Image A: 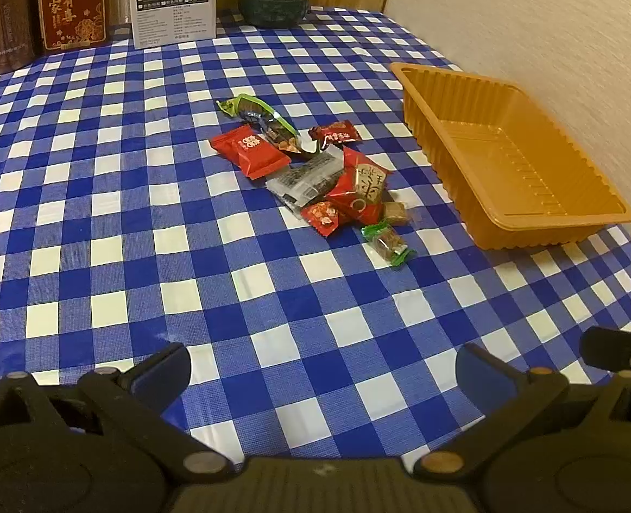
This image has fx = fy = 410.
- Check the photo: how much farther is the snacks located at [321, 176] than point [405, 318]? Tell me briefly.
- Approximately 5.4 centimeters.
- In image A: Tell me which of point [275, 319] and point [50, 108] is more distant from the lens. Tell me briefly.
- It would be point [50, 108].
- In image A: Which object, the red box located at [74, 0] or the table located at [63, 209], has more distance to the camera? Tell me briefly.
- My answer is the red box.
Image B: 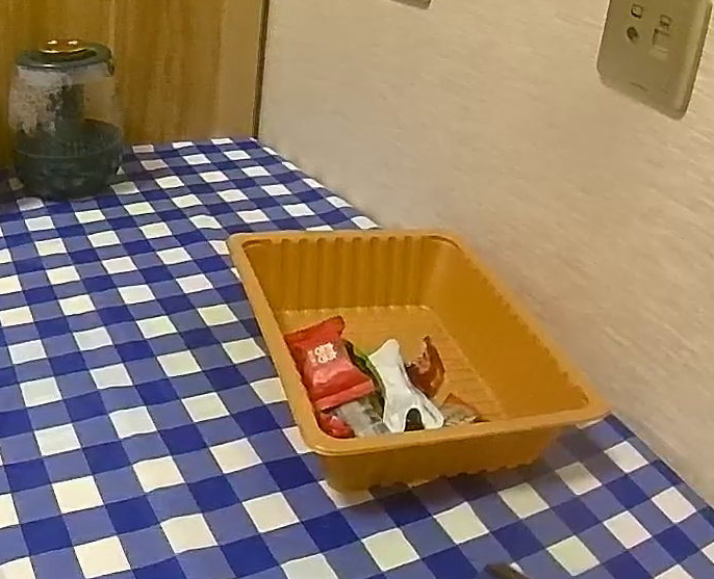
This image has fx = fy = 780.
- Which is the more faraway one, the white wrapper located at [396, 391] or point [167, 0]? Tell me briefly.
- Point [167, 0] sits farther back.
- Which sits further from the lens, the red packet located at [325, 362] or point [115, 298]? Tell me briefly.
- The farther one is point [115, 298].
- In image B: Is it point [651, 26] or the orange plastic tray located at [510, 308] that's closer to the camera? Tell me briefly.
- Point [651, 26].
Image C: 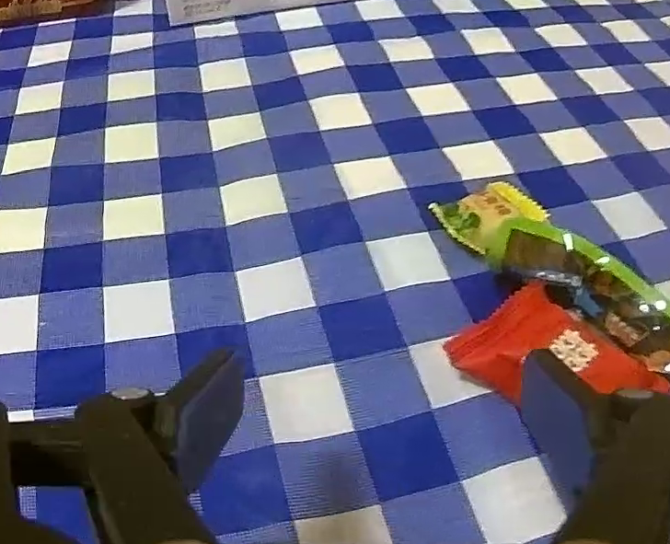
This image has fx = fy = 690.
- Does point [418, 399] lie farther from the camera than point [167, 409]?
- yes
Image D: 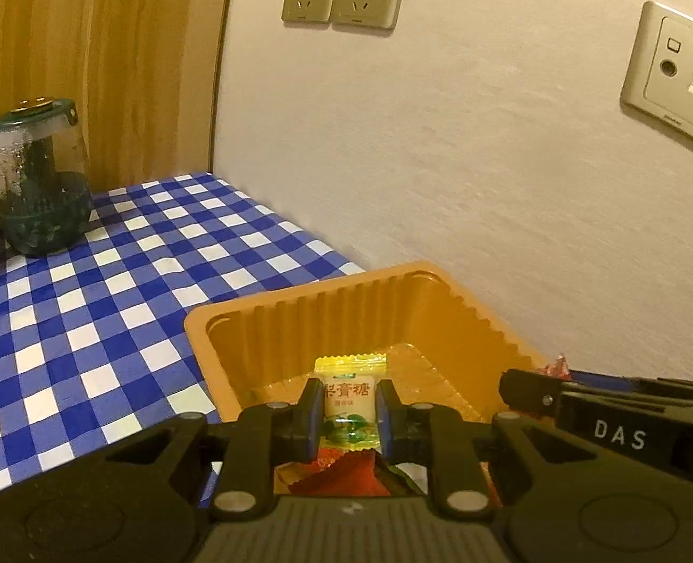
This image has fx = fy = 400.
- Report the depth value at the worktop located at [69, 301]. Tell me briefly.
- Estimated at 31.3 centimeters.
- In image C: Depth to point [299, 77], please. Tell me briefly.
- About 37.8 centimeters.
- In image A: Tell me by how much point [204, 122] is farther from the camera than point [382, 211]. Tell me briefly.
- I'd say 6.7 centimeters.
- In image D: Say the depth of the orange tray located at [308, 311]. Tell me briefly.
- About 28.2 centimeters.
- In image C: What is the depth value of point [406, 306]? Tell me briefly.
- 26.5 centimeters, roughly.
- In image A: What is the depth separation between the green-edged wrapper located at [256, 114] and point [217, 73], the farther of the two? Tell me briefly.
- 9.9 centimeters more distance.
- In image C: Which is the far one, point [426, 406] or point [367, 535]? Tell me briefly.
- Point [426, 406] is the more distant one.
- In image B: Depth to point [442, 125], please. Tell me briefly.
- Point [442, 125] sits about 74.4 centimeters away.
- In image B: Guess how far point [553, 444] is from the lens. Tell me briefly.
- Somewhere near 57.1 centimeters.
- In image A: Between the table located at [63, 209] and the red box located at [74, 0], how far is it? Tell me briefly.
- Around 39.1 centimeters.
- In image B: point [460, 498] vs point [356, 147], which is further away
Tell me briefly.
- I think point [356, 147].
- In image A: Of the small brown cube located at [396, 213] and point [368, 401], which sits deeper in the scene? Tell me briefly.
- Farther: the small brown cube located at [396, 213]
